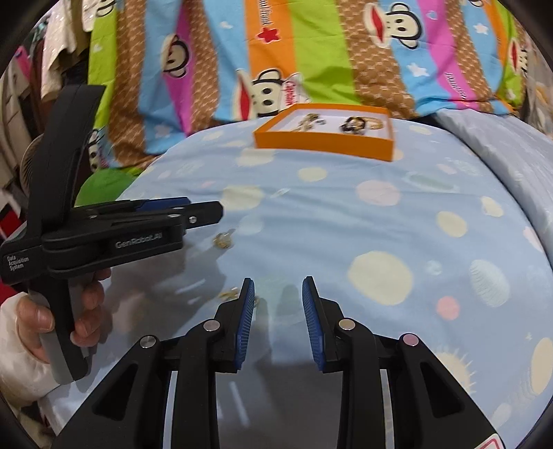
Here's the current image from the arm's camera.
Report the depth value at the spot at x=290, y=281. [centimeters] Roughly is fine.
I'd say 15 cm.

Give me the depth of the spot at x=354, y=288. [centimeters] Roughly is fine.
The spot at x=354, y=288 sits about 14 cm away.

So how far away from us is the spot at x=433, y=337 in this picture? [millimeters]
98 mm from the camera.

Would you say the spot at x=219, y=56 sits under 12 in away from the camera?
no

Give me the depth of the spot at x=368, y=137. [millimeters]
238 mm from the camera.

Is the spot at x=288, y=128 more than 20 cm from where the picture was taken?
yes

